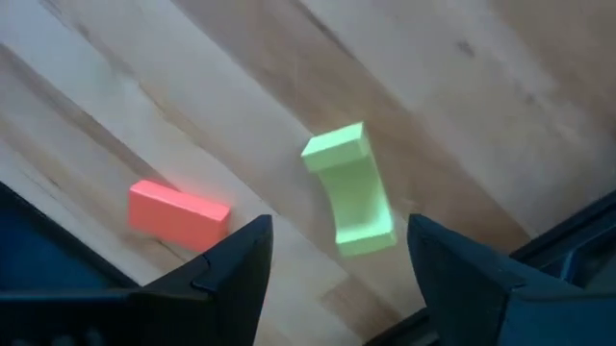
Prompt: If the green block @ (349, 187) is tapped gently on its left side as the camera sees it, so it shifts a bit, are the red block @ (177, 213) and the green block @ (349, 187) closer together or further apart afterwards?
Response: further apart

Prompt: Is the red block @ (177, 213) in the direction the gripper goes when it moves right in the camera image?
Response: no

